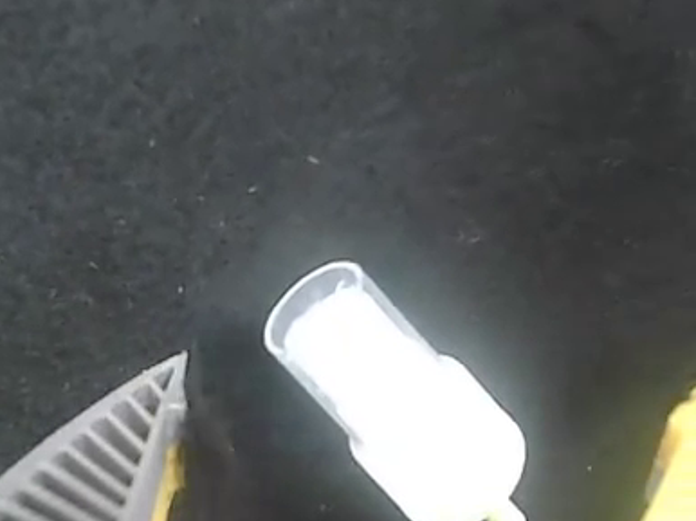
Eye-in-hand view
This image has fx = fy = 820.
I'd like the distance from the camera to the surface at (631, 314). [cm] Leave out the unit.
14.0
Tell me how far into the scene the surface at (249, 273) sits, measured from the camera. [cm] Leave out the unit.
12.7
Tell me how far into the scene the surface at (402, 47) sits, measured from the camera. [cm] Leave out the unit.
11.8
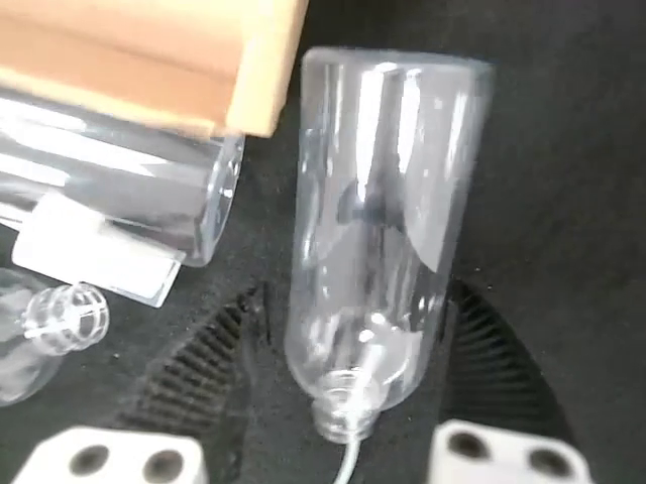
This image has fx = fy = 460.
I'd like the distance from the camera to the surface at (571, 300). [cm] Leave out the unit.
14.6
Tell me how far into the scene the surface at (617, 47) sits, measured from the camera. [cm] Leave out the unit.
11.7
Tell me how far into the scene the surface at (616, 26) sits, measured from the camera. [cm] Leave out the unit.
11.5
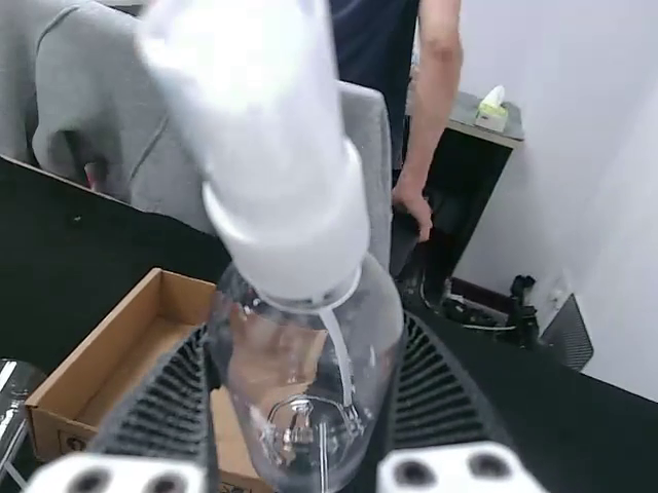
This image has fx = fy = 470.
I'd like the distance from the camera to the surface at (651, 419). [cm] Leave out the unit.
41.1
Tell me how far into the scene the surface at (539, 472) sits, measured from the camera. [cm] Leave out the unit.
34.7
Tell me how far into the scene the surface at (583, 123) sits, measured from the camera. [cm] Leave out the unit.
117.0
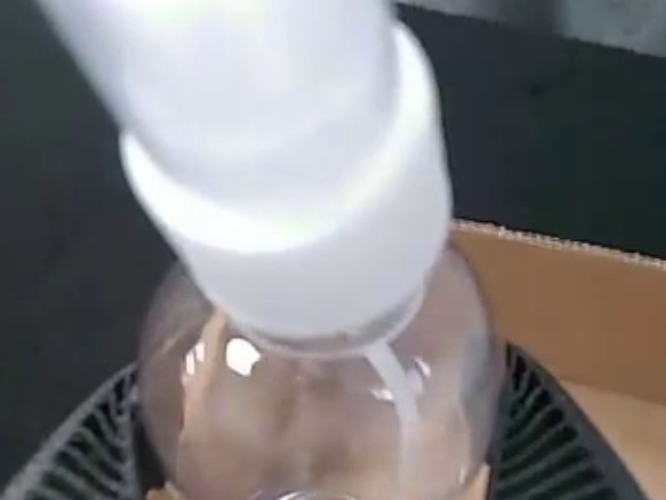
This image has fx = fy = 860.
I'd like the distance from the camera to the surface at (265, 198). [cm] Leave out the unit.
7.1
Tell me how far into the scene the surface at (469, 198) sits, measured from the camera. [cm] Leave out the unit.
26.5
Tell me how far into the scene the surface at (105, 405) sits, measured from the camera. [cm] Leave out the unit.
11.3
